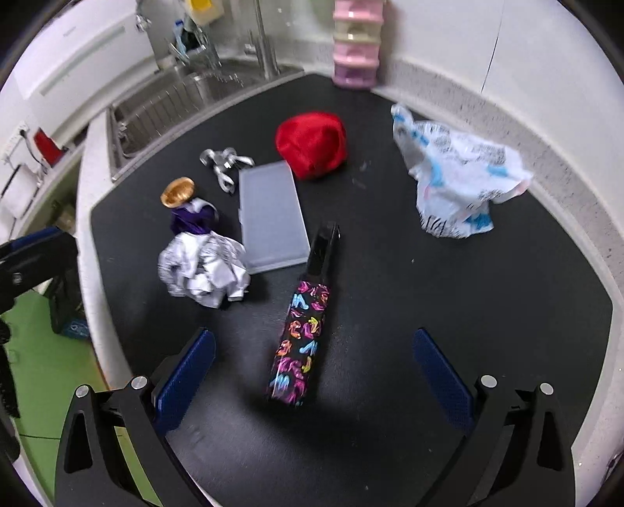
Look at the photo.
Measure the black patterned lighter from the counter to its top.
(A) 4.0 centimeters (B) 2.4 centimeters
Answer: (B) 2.4 centimeters
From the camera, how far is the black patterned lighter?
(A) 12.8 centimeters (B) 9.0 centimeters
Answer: (A) 12.8 centimeters
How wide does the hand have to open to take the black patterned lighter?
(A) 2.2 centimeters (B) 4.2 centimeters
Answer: (A) 2.2 centimeters
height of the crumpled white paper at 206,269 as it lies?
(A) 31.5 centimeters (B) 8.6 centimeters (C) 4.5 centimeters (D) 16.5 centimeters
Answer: (C) 4.5 centimeters
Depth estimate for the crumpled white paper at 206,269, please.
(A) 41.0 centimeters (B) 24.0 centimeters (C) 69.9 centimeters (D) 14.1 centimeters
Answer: (D) 14.1 centimeters
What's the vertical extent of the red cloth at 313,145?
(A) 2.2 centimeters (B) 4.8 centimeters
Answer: (B) 4.8 centimeters
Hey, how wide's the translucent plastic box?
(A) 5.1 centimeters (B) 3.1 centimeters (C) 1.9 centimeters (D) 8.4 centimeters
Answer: (A) 5.1 centimeters
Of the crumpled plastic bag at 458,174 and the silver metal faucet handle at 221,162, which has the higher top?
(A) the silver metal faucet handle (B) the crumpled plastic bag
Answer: (B) the crumpled plastic bag
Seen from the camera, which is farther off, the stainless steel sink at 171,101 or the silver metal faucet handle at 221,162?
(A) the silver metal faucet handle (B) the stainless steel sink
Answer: (B) the stainless steel sink
